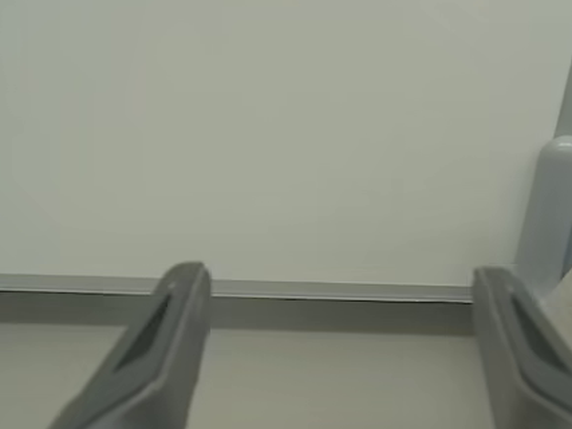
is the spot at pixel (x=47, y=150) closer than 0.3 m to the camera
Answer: No
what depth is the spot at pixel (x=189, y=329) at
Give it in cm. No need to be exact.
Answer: Approximately 10 cm
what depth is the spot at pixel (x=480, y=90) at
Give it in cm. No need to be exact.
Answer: Approximately 51 cm
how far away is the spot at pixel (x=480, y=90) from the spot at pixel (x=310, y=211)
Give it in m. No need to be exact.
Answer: Approximately 0.17 m
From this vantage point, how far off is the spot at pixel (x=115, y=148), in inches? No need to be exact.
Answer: Approximately 22 in
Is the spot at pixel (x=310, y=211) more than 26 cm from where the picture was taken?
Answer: Yes
